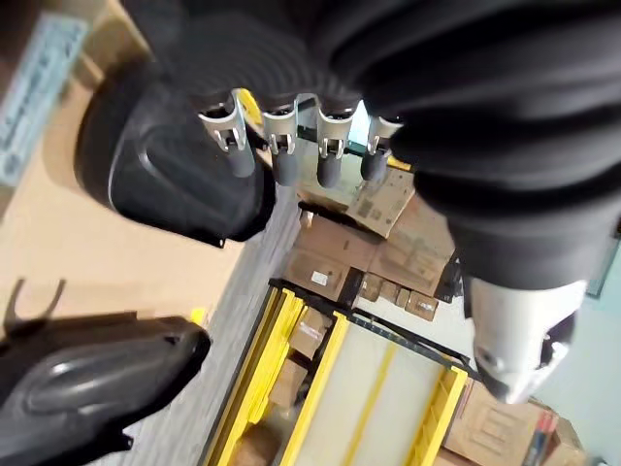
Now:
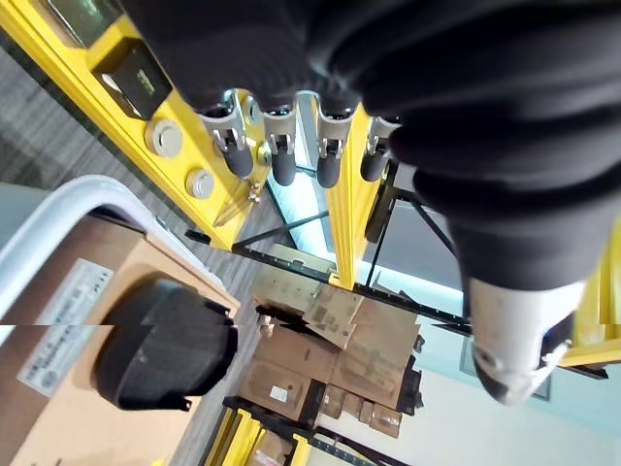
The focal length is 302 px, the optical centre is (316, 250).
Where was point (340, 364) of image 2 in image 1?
[379, 254]
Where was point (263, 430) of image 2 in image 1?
[306, 307]
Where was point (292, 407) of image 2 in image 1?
[331, 290]
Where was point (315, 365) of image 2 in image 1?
[355, 255]
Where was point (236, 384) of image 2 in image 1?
[279, 268]
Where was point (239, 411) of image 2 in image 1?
[283, 290]
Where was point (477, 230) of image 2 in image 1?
on the gripper
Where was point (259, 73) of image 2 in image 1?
on the gripper
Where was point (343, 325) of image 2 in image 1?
[386, 213]
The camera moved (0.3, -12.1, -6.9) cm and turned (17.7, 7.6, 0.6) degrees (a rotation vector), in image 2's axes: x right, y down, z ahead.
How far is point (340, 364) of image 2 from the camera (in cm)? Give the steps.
In image 1: (379, 254)
Lens distortion: small
Without the rotation = (379, 254) rotated by (-17.7, -7.6, -0.6) degrees = (341, 349)
Disparity in y = 349 - 364 = -15 px
Pixels from centre = 349 - 250 = 99 px
Depth = (focal length * move down - pixels from centre * move ahead) / disparity = (302 * (-12.1) - 99 * (-6.9)) / (-15) = (-3654.2 - (-683.1)) / (-15) = -2971.1 / (-15) = 198.1 cm
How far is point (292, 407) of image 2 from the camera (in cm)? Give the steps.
In image 1: (331, 290)
Lens distortion: small
Without the rotation = (331, 290) rotated by (-17.7, -7.6, -0.6) degrees = (291, 393)
Disparity in y = 393 - 407 = -14 px
Pixels from centre = 393 - 250 = 143 px
Depth = (focal length * move down - pixels from centre * move ahead) / disparity = (302 * (-12.1) - 143 * (-6.9)) / (-14) = (-3654.2 - (-986.7)) / (-14) = -2667.5 / (-14) = 190.5 cm
